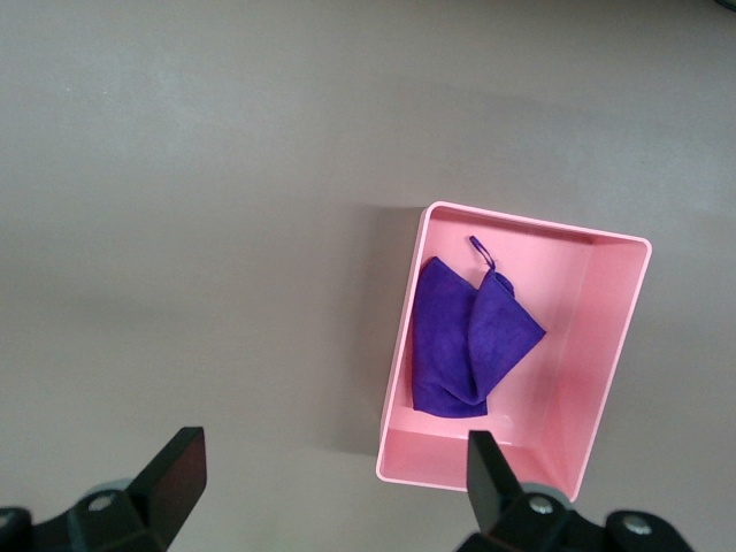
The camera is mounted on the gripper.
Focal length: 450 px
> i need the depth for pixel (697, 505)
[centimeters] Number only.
64.2
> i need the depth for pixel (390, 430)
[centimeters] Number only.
60.2
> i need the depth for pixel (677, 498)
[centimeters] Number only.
63.9
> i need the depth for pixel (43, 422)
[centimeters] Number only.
59.5
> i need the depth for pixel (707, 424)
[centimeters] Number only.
61.7
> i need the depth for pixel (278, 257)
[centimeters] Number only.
55.5
